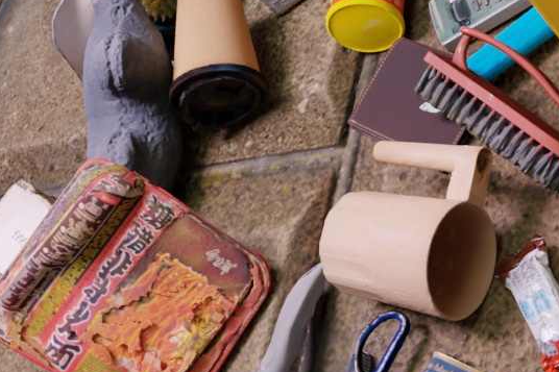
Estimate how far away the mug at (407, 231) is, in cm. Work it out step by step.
Edge pixels: (405, 141), (405, 309)
Real size across the line of sight ≈ 12.3 cm
Size in the image = 309 - 141 = 168 px
Focal length ≈ 960 px
Distance from the camera = focal length × real size / size in the image = 960 × 12.3 / 168 = 70.3 cm
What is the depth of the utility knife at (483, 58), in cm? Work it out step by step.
Edge pixels: (422, 110), (544, 19)
Real size across the line of sight ≈ 12.4 cm
Size in the image = √((544 - 422)² + (110 - 19)²) = 152 px
Distance from the camera = focal length × real size / size in the image = 960 × 12.4 / 152 = 78.3 cm
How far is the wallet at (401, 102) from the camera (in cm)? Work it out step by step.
Edge pixels: (351, 128), (465, 129)
Real size across the line of sight ≈ 9.7 cm
Size in the image = √((465 - 351)² + (129 - 128)²) = 114 px
Distance from the camera = focal length × real size / size in the image = 960 × 9.7 / 114 = 81.7 cm
